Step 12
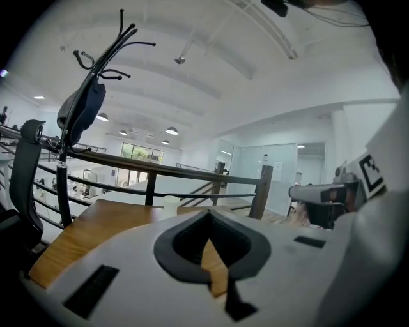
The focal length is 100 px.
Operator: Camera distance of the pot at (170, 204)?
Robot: In camera coordinates, the pot at (170, 204) has a depth of 1.0 ft.
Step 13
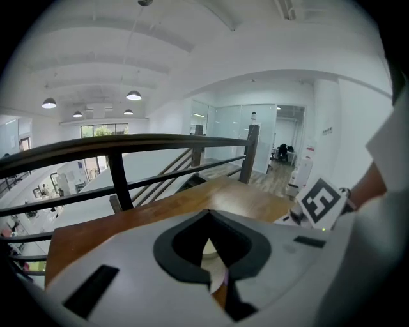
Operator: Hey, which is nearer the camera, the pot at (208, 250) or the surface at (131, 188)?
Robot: Of the pot at (208, 250) and the surface at (131, 188), the lower depth value goes to the pot at (208, 250).
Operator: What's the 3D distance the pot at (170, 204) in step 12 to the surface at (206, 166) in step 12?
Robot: The pot at (170, 204) in step 12 and the surface at (206, 166) in step 12 sit about 11.0 ft from each other.
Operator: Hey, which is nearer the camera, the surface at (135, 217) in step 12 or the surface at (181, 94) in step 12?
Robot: Between the surface at (181, 94) in step 12 and the surface at (135, 217) in step 12, the nearer to the camera turns out to be the surface at (135, 217) in step 12.
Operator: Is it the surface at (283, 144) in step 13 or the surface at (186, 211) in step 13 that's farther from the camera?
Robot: As for the surface at (283, 144) in step 13 and the surface at (186, 211) in step 13, the farther away is the surface at (283, 144) in step 13.
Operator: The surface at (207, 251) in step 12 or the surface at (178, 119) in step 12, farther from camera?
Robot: For the surface at (207, 251) in step 12 versus the surface at (178, 119) in step 12, the deeper object is the surface at (178, 119) in step 12.
